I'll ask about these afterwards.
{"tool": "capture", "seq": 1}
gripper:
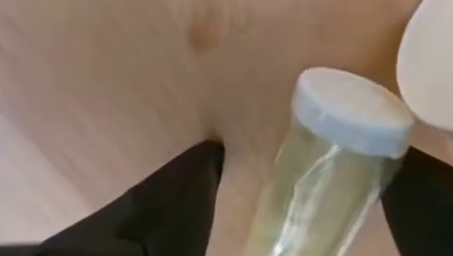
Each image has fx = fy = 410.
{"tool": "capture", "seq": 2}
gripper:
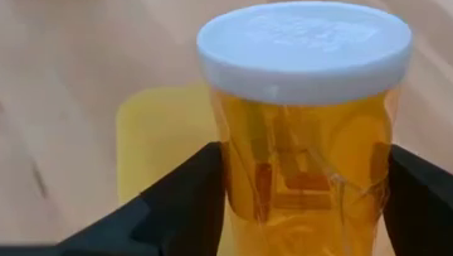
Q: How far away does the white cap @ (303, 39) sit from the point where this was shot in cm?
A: Maybe 8.7 cm.
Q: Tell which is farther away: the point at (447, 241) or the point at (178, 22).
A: The point at (178, 22) is more distant.
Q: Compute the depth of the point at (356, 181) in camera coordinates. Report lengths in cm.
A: The point at (356, 181) sits about 9.1 cm away.
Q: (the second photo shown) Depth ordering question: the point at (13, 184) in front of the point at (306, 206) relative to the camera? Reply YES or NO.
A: NO.
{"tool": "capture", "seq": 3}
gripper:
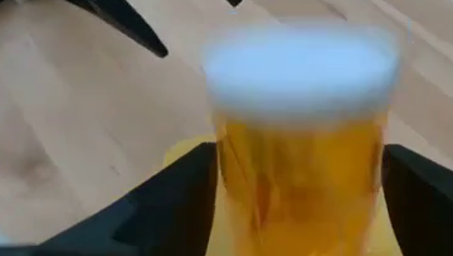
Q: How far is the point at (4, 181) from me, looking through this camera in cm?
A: Roughly 35.4 cm.
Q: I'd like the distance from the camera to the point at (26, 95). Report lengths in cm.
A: Roughly 38.9 cm.
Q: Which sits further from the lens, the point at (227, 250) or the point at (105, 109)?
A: The point at (105, 109) sits farther back.
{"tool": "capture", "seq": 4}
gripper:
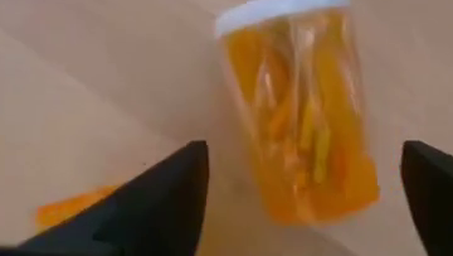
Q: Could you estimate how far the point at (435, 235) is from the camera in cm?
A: It's about 8.6 cm away.
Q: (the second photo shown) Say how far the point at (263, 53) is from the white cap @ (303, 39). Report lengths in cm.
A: They're about 1.1 cm apart.
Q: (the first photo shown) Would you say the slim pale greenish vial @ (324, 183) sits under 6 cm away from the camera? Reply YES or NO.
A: NO.
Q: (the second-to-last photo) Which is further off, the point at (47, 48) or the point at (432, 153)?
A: The point at (47, 48), it's more distant.
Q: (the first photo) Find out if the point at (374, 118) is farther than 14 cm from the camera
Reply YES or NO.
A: NO.
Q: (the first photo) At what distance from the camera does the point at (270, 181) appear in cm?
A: 10.6 cm, roughly.
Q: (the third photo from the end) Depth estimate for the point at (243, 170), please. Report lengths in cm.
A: It's roughly 9.6 cm from the lens.
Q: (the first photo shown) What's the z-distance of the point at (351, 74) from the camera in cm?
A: Its depth is about 9.2 cm.
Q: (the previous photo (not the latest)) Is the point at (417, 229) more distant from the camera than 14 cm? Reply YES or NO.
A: NO.
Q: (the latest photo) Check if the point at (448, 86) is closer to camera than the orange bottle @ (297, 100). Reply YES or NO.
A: NO.
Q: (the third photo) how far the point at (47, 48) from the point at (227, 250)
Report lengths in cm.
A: Roughly 26.6 cm in a straight line.
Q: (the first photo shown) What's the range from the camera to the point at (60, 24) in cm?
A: Roughly 8.4 cm from the viewpoint.
